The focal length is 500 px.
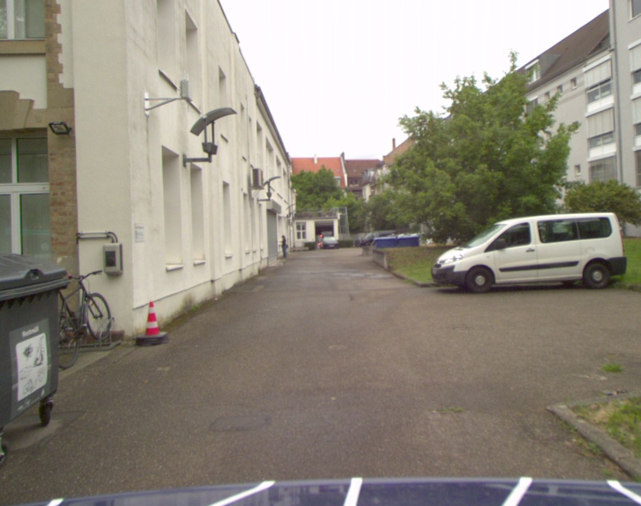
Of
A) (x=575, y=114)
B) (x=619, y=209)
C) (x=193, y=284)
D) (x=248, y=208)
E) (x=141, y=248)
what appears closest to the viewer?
(x=141, y=248)

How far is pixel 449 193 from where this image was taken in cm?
1942

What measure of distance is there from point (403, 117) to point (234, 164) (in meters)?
9.08

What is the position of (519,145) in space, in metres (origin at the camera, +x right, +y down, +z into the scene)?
(7.68, -4.12, 18.44)

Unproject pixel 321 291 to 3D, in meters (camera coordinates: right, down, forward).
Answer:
(0.10, 1.11, 14.97)

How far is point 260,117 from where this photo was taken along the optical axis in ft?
84.3

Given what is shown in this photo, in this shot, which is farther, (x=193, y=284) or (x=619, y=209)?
(x=619, y=209)

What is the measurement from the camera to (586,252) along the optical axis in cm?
1205

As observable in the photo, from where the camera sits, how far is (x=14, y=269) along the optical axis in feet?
26.8

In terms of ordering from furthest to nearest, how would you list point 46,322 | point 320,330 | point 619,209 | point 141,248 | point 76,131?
point 619,209 → point 320,330 → point 141,248 → point 76,131 → point 46,322

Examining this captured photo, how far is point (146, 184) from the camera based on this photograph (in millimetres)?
8538

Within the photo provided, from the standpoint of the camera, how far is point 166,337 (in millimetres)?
8886

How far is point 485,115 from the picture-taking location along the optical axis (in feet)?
68.3

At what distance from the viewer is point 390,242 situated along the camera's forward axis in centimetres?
2793

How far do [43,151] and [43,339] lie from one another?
461 centimetres

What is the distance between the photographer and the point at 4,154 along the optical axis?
8.50 meters

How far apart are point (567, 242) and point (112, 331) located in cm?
1046

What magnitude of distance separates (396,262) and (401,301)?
933cm

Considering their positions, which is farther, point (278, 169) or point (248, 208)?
point (278, 169)

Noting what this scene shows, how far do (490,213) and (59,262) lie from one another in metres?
18.7

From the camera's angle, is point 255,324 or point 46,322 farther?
point 255,324

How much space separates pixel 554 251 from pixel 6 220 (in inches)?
453

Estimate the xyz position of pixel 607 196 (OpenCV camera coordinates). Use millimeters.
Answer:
(14743, -2869, 24311)
